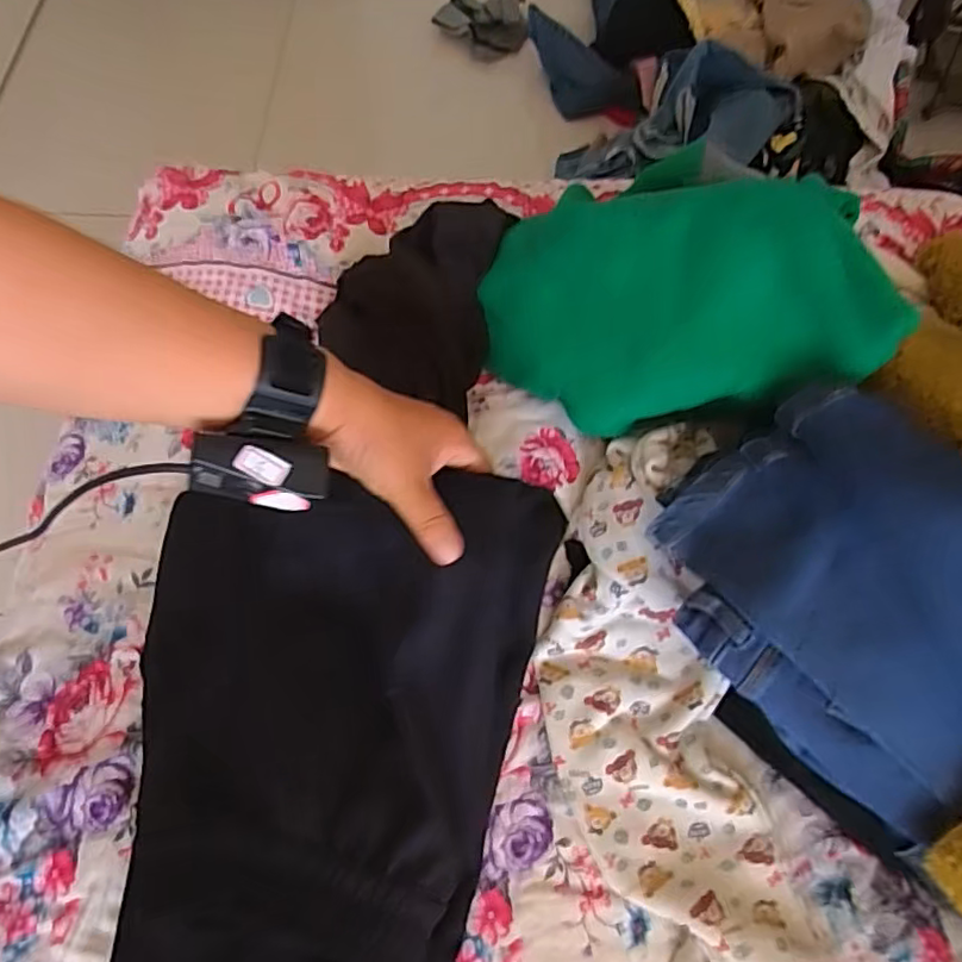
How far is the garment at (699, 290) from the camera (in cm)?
55.1
